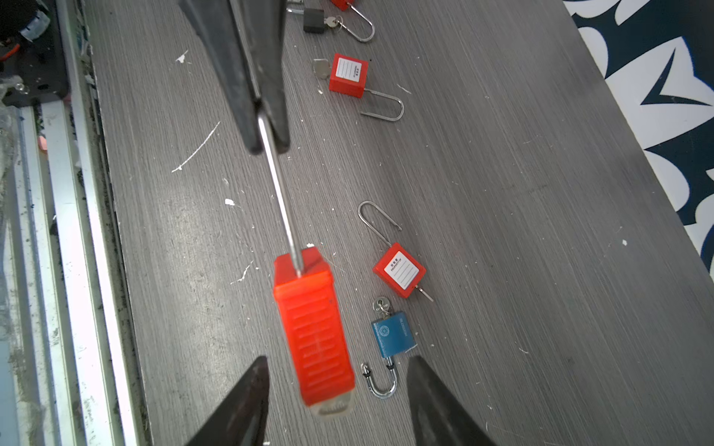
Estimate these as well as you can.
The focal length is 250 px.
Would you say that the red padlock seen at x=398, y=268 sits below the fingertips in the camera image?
no

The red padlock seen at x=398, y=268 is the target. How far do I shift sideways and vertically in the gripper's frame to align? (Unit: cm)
right 6.5 centimeters, down 7.6 centimeters

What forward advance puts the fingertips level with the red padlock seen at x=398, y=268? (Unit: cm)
around 16.3 centimeters

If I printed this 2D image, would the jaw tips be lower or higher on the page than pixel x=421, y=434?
higher

